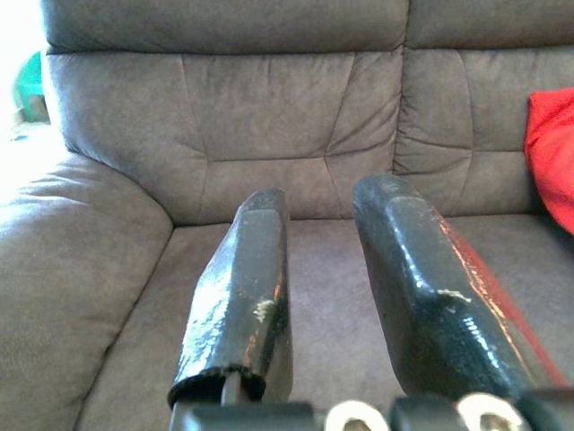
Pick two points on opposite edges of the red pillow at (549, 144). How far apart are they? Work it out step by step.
Actual span ≈ 22.0 cm
Edges: (549, 92), (549, 210)
Span in pixels = 210 - 92 = 118 px
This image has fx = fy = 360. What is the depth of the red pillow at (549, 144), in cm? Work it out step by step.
Distance = focal length * actual span / span in pixels = 360 * 22.0 / 118 = 67.1 cm
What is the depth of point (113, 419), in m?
0.390
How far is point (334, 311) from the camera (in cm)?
49.2
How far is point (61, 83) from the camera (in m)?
0.646
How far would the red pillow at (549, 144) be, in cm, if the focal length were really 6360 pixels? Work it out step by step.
Distance = focal length * actual span / span in pixels = 6360 * 22.0 / 118 = 1185.8 cm
